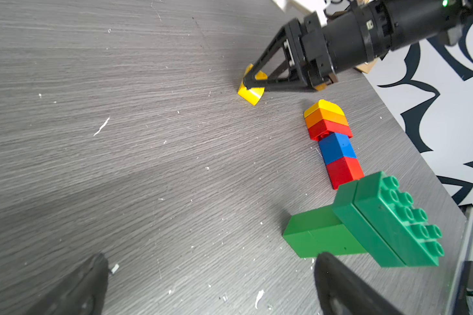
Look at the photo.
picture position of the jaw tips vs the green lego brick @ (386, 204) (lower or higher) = lower
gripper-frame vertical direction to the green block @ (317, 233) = down
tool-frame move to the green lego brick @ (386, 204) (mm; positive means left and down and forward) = -130, 20, 60
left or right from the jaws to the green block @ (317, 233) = right
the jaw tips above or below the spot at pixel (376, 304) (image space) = above
